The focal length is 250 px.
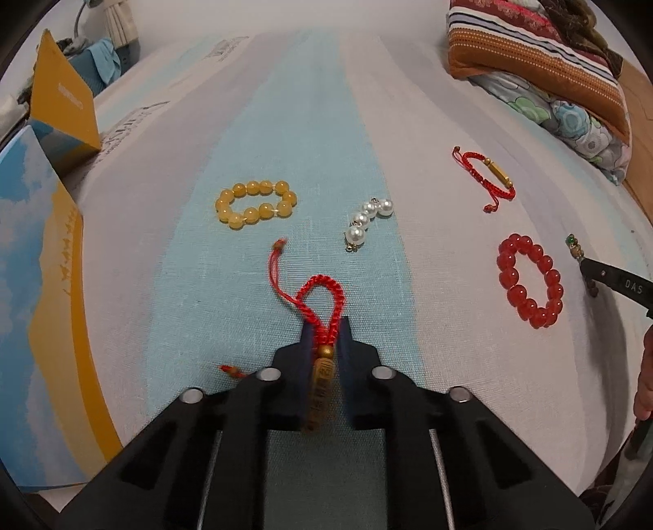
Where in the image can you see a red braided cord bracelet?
(323, 298)

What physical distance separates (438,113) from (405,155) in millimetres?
183

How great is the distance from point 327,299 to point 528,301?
0.441ft

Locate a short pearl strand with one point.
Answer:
[355, 235]

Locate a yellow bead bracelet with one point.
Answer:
(256, 204)

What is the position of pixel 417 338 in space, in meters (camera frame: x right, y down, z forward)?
(0.047, 0.036, 0.119)

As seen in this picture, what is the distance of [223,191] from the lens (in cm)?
16.2

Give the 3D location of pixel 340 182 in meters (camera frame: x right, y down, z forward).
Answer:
(0.011, -0.062, 0.176)

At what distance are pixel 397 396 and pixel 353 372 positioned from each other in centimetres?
1.9

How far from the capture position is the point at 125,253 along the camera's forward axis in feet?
0.440

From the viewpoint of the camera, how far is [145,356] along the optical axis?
10.3cm

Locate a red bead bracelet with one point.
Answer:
[529, 281]

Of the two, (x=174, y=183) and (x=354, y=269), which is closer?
(x=354, y=269)

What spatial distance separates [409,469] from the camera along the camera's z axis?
0.040 m

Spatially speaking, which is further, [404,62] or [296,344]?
[404,62]

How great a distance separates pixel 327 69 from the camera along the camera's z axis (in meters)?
0.389

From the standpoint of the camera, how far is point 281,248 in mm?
141

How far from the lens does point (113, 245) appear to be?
0.449 feet

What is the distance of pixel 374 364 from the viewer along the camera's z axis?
0.085 m

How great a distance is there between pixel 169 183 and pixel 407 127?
0.835 feet

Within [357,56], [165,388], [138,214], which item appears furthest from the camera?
[357,56]
